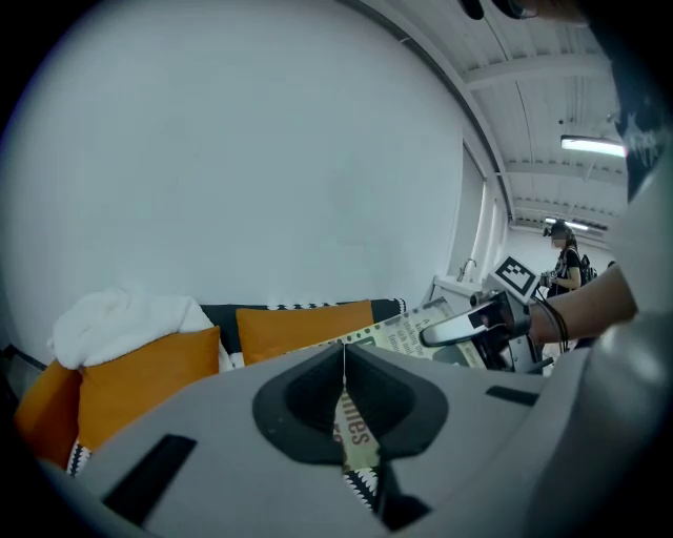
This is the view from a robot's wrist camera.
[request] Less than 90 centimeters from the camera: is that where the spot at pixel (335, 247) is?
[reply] yes
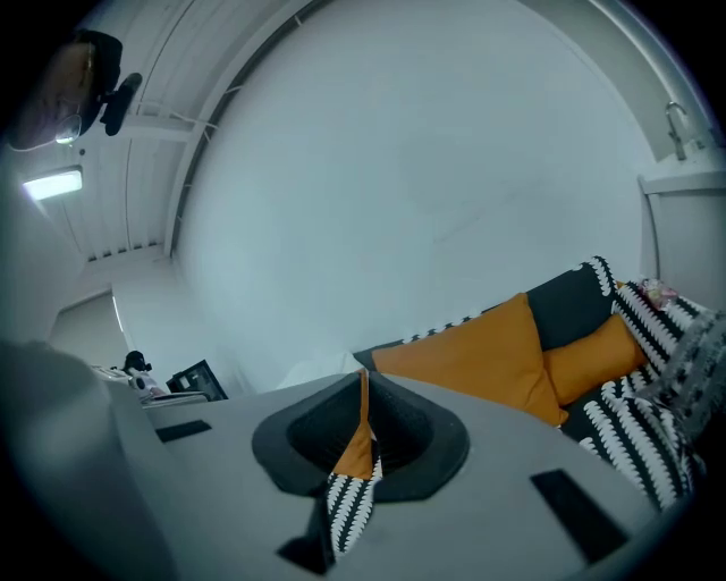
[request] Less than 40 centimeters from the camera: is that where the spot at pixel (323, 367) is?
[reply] no
